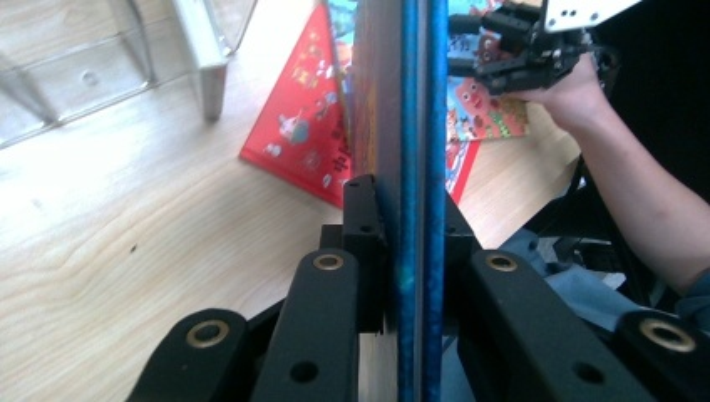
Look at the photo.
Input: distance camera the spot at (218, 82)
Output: Depth: 0.23 m.
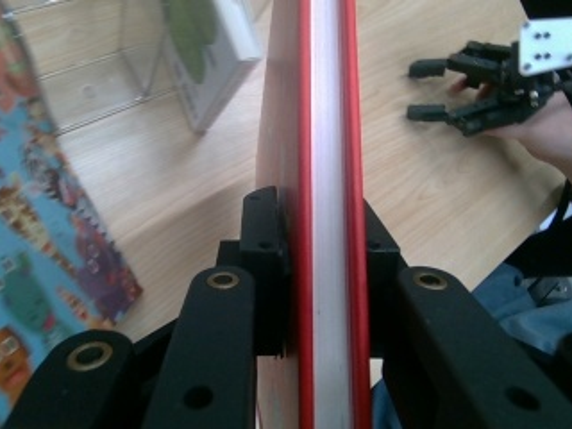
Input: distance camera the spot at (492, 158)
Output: Depth: 0.52 m.
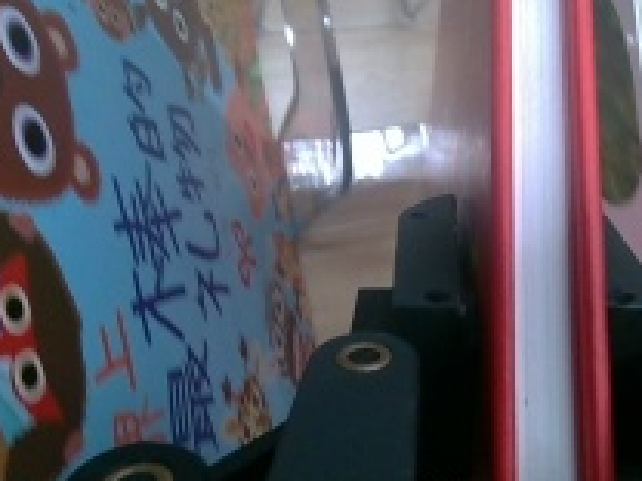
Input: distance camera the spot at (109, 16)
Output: Depth: 0.17 m.
